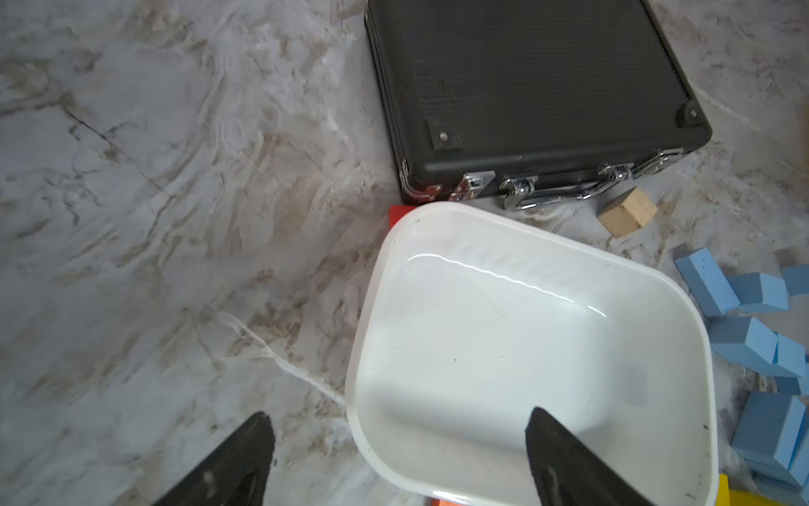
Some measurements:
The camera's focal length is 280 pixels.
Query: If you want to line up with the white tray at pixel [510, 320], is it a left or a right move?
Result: right
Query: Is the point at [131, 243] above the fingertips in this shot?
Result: yes
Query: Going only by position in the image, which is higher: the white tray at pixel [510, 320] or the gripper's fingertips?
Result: the white tray at pixel [510, 320]
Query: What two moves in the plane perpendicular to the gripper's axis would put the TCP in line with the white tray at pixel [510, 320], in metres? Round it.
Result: right: 0.10 m; down: 0.07 m
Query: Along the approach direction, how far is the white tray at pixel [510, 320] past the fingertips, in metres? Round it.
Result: 0.14 m
